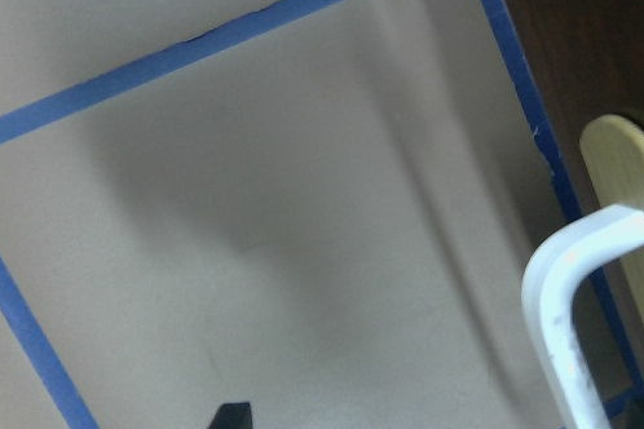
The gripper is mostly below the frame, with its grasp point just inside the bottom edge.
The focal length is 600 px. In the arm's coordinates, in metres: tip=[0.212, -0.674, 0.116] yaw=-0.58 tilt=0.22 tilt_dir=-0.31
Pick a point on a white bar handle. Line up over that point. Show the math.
White bar handle: pixel (611, 233)
Going straight down, the gripper lands at: (362, 309)
Offset right in the picture ≈ 0.055 m
Offset up in the picture ≈ 0.046 m
Picture right, in the arm's axes = (cos(yaw), sin(yaw)) = (cos(-0.58), sin(-0.58)) = (0.836, -0.548)
Picture up, in the arm's axes = (-sin(yaw), cos(yaw)) = (0.548, 0.836)
Move = offset right × picture right + offset up × picture up = 0.055 × (0.836, -0.548) + 0.046 × (0.548, 0.836) = (0.071, 0.008) m
New position = tip + move = (0.212, -0.674) + (0.071, 0.008) = (0.283, -0.666) m
Length of the move = √(0.071² + 0.008²) = 0.071 m
Lined up to begin with (within 0.02 m)? 0.071 ≥ 0.02, so no
